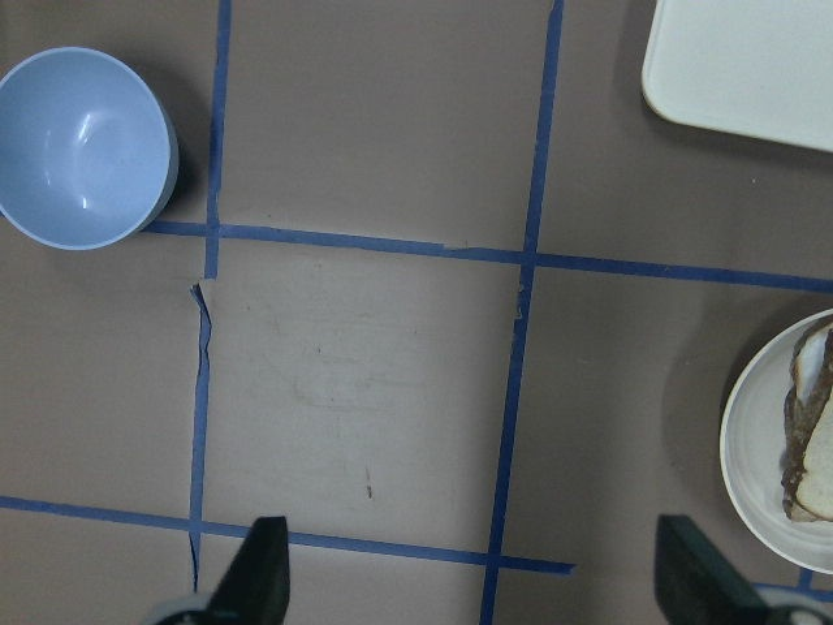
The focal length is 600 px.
Should the camera pan right to bring the bread @ [808, 406] to the centre of the shot?
1. yes
2. no
Answer: 1. yes
Would cropping away the right half of this picture keep the bread @ [808, 406] in view?
1. no
2. yes
Answer: 1. no
